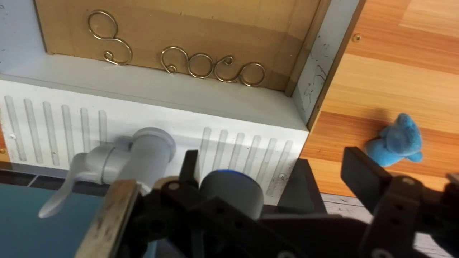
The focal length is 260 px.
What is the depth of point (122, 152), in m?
0.265
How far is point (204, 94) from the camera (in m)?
0.329
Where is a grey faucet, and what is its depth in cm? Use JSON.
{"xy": [152, 152], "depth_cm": 26.7}
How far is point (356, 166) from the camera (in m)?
0.144
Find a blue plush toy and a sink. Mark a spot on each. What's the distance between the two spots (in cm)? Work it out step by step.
Blue plush toy: pixel (398, 143), depth ≈ 25.4 cm
Sink: pixel (244, 150), depth ≈ 30.8 cm
Gap in the image plane ≈ 14.6 cm
Depth gap = 30.8 - 25.4 = 5.4 cm
Distance = sqrt(gap in the image plane^2 + depth gap^2) = sqrt(14.6^2 + 5.4^2) = 15.6 cm
